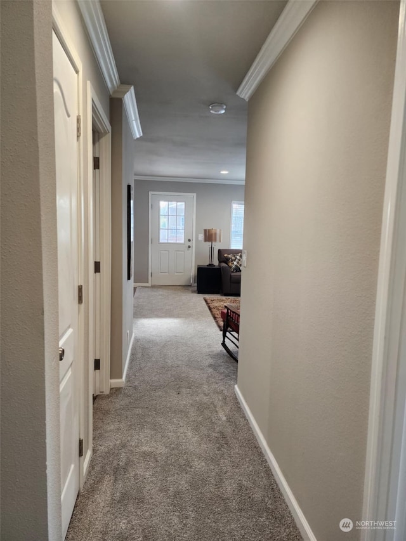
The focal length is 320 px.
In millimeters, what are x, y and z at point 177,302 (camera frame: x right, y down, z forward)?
(-460, 594, 5941)

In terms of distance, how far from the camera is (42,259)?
26.0 inches

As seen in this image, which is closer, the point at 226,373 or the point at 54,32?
the point at 54,32

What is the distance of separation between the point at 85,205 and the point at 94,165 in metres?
0.81

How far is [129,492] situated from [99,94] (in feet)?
7.45

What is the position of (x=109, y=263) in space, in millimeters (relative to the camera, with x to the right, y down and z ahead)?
(-734, -55, 2537)

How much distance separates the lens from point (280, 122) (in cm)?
180

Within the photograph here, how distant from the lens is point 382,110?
96 cm

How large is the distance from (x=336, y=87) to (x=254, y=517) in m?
1.87

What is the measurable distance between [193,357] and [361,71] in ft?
9.68

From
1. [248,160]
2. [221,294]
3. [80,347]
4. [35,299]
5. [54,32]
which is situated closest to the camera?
[35,299]

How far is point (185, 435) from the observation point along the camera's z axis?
212 cm

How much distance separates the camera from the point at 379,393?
927 millimetres

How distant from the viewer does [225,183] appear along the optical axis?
7.41m

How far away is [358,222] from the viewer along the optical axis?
1.06 metres

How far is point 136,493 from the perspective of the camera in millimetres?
1620

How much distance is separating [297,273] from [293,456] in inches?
34.3

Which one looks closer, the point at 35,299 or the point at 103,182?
the point at 35,299

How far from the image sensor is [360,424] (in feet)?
3.39

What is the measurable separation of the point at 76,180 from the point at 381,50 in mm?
1277

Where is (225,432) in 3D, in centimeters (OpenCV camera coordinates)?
(15, 109, 217)

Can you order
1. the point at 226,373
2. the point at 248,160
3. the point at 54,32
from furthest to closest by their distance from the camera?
the point at 226,373 → the point at 248,160 → the point at 54,32

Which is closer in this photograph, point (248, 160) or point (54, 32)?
point (54, 32)
